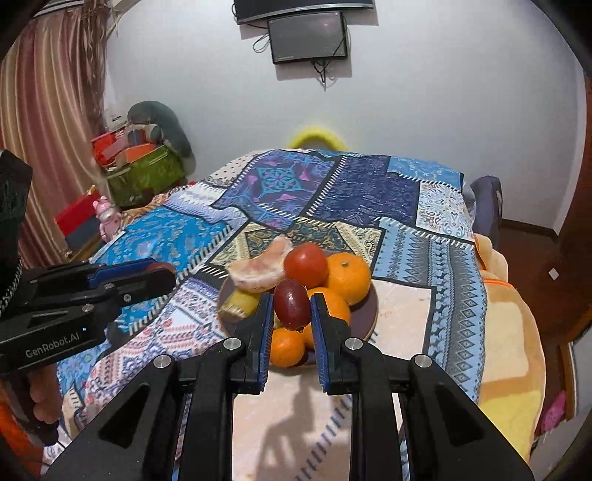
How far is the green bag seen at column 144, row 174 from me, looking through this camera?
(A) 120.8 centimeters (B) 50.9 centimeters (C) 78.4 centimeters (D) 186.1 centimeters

(A)

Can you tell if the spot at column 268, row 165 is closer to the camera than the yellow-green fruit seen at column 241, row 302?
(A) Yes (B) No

(B)

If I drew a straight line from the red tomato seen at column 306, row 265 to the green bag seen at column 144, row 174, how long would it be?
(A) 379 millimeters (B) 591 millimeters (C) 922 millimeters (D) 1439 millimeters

(D)

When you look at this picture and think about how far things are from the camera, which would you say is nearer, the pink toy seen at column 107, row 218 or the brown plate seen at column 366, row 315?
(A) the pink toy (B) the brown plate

(B)

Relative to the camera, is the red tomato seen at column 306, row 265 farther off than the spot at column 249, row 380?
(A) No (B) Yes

(B)

